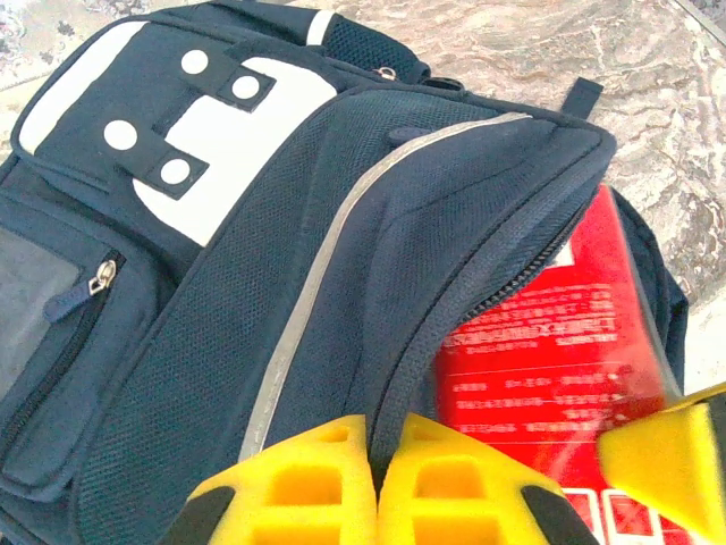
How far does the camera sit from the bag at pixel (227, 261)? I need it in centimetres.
around 19.1 cm
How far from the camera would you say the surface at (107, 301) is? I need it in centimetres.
around 21.3 cm
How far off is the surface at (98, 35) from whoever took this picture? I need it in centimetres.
around 28.8 cm
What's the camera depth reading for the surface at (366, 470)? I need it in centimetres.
around 6.7 cm
